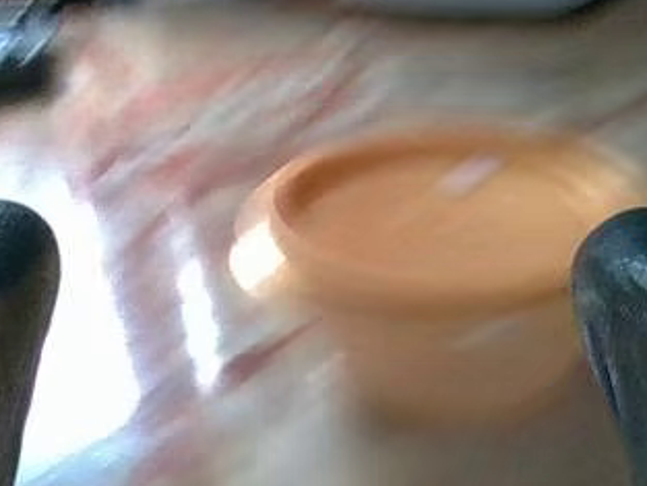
Depth comparison of the tub at (453,253) and the spot at pixel (443,333): the farther is the tub at (453,253).
Measured from the camera, the spot at pixel (141,25) is 82 cm away.
The spot at pixel (108,424) sits 28 cm from the camera.
Of the spot at pixel (7,83) and the spot at pixel (581,120), the shallower in depth is the spot at pixel (581,120).
The spot at pixel (236,449) sits 26 cm from the camera.
From the lens, the spot at pixel (333,305) is about 24 cm away.
